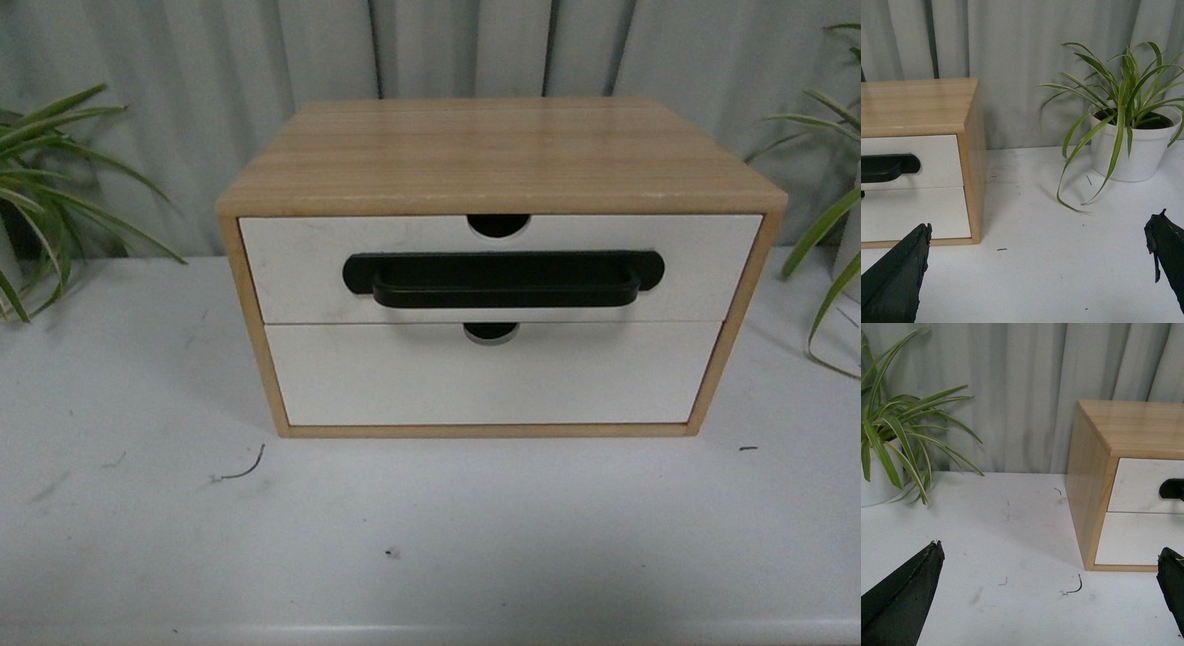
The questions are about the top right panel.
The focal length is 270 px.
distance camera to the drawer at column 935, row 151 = 33.9 centimetres
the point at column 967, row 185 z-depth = 37.1 centimetres
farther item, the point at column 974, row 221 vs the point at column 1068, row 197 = the point at column 1068, row 197
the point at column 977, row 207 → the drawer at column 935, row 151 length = 11.6 centimetres
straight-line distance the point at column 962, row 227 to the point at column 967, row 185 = 8.4 centimetres
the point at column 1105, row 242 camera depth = 45.2 centimetres
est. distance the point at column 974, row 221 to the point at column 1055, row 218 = 16.3 centimetres
